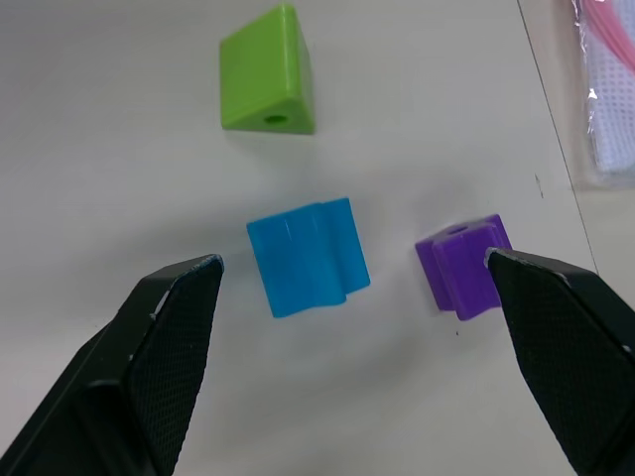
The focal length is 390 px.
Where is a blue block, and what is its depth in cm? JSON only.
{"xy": [308, 248], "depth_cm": 11.2}
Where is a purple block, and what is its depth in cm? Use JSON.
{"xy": [452, 253], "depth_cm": 13.4}
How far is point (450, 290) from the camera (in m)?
0.135
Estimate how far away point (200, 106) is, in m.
0.127
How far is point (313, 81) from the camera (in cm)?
14.2
